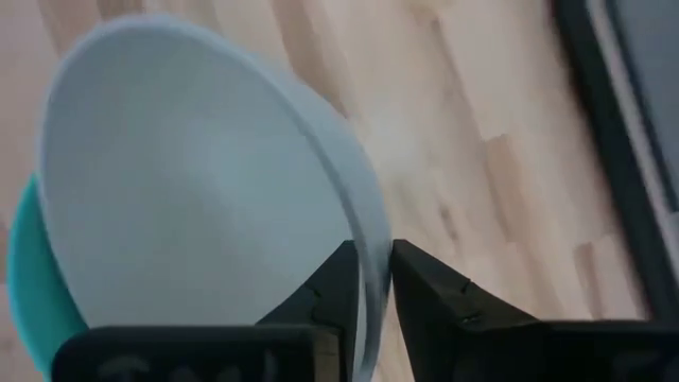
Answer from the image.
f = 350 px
the teal bowl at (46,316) camera range = 6.7 in
the teal bowl left-right relation to gripper = left
EE-frame vertical error the teal bowl = down 2.4 in
